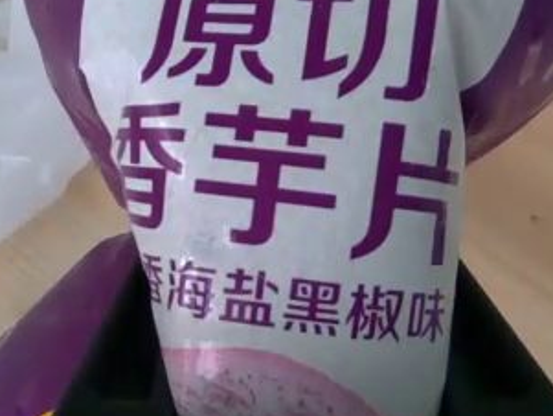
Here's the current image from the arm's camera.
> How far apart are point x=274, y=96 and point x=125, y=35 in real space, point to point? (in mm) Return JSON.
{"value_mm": 21}
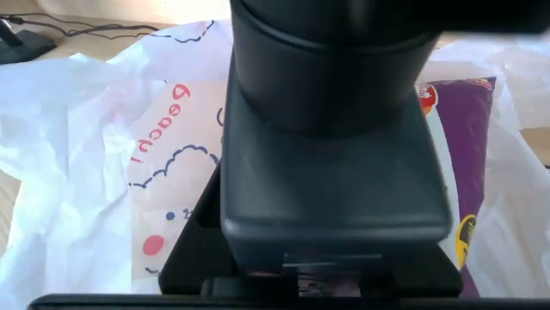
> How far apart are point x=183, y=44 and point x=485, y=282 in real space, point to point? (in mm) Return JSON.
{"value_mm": 229}
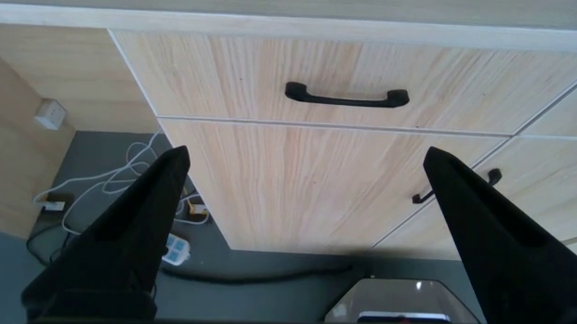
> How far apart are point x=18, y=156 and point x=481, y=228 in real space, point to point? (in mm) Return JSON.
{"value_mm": 1247}
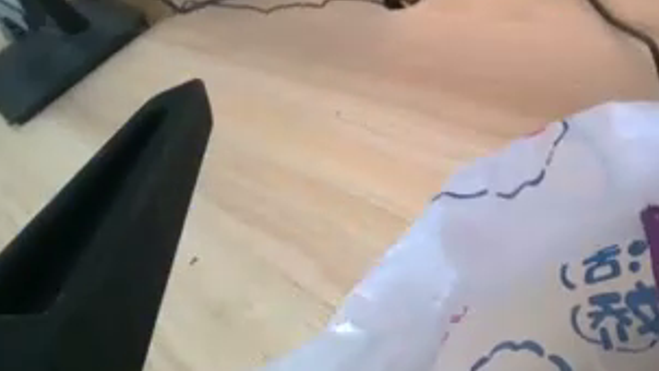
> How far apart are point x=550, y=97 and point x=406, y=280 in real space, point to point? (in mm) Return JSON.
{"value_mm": 305}
